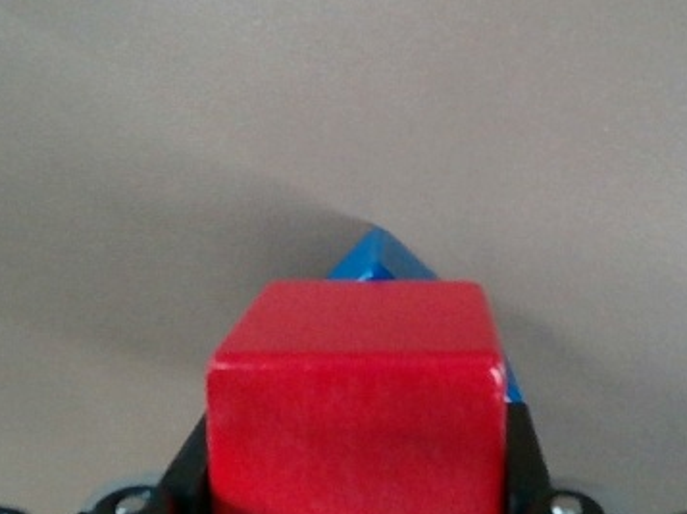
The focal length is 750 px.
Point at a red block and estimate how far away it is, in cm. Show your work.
Pixel: (356, 395)
Opposite edges: (210, 455), (503, 455)
Size in pixels = 503 - 210 = 293 px
Actual size ≈ 4.9 cm
Distance from the camera = focal length * actual size / size in pixels = 750 * 4.9 / 293 = 12.5 cm
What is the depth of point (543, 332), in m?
0.220
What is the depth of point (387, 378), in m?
0.122
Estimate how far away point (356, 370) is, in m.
0.122
